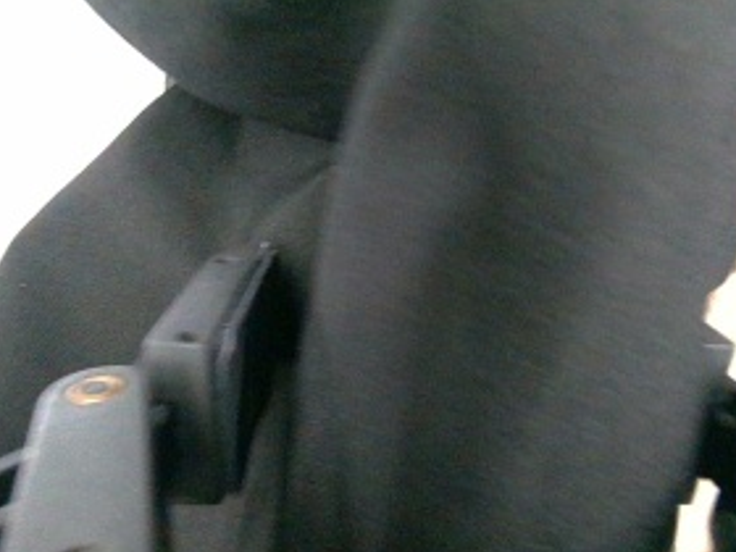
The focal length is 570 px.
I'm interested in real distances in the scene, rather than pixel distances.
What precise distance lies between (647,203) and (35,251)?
0.426 ft

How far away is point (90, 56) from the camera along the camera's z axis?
0.483ft

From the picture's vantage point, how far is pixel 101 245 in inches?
5.24

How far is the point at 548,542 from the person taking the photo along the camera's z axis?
0.215 ft

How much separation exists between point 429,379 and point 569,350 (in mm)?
18

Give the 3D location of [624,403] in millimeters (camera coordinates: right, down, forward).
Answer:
(30, 15, 66)

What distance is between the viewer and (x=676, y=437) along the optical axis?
6.6cm

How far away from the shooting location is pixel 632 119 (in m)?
0.067

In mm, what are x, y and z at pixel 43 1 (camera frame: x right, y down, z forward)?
(-82, -70, 147)

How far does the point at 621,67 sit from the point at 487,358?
38 mm

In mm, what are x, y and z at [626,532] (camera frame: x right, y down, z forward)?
(30, 30, 65)

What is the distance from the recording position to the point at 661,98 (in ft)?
0.221

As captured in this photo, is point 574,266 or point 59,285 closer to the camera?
point 574,266

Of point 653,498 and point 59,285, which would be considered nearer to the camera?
point 653,498

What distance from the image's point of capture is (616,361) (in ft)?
0.217

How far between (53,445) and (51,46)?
12.3 centimetres

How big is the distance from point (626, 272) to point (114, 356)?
0.110 m

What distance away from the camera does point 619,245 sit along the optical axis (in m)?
0.066

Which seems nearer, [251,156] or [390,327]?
[390,327]

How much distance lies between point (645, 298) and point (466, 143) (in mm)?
28

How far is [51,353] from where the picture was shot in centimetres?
12.7
